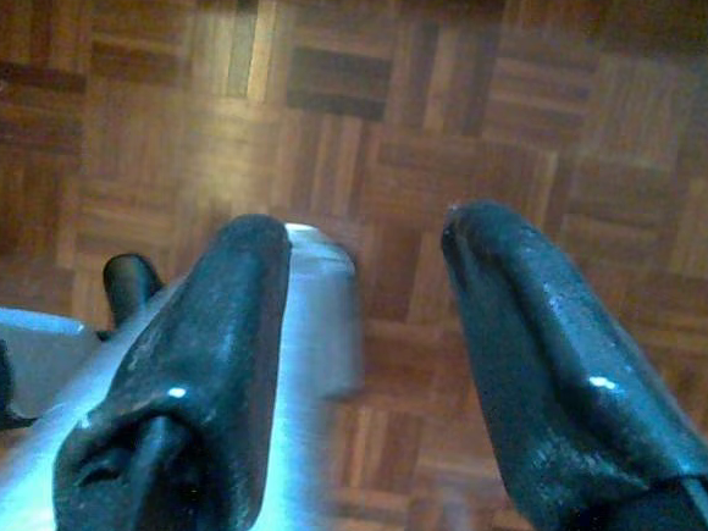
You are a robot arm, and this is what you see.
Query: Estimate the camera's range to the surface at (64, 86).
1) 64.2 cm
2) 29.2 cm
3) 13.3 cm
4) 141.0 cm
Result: 1
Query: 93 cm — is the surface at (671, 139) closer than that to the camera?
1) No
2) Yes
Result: 2
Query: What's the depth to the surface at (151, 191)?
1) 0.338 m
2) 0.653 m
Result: 2
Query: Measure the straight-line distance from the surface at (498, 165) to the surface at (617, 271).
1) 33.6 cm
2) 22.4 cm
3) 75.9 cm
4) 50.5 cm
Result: 2
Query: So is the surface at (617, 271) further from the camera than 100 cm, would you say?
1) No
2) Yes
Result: 1
